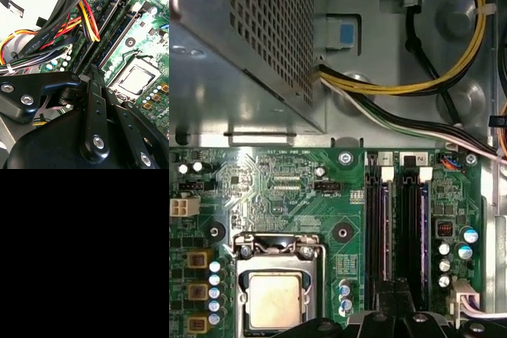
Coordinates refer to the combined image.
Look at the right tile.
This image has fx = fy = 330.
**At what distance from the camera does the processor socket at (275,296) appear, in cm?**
18.8 centimeters

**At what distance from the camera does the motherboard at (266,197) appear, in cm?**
19.6 centimeters

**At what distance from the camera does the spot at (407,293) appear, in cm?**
13.5 centimeters

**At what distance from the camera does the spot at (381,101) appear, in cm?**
19.0 centimeters

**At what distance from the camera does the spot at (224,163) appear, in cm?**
19.9 centimeters

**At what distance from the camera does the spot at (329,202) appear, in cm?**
19.1 centimeters

